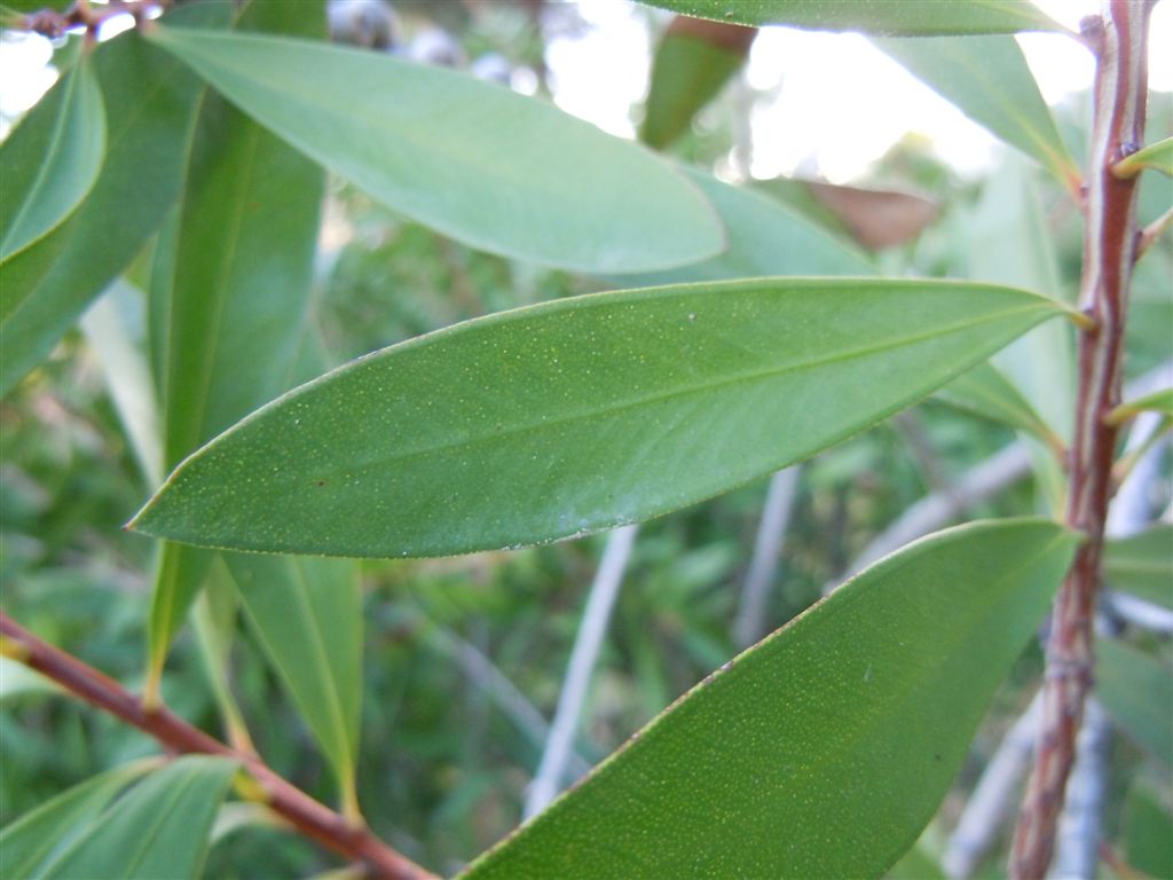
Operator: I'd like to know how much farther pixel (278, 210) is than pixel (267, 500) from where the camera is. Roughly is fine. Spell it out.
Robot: three centimetres
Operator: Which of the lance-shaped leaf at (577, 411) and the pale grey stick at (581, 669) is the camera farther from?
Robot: the pale grey stick
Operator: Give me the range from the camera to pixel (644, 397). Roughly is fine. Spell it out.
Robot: twelve centimetres
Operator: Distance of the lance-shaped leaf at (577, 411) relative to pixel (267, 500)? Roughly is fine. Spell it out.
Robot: two centimetres
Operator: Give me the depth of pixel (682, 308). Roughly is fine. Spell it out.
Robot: twelve centimetres
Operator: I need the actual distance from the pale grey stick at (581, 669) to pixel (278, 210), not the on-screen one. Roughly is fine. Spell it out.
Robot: ten centimetres
